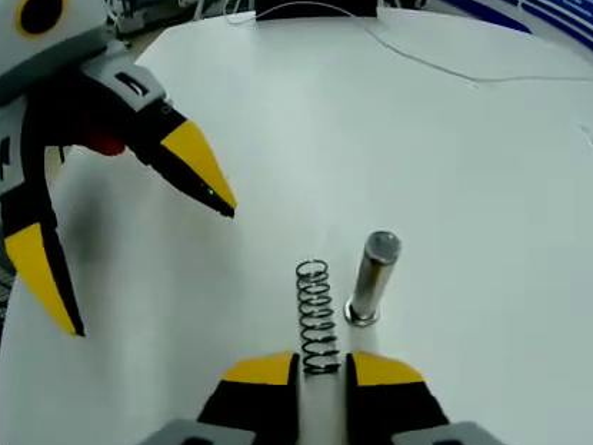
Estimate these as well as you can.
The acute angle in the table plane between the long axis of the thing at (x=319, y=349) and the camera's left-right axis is 87°.
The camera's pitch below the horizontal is 52°.
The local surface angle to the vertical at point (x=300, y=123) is 90°.
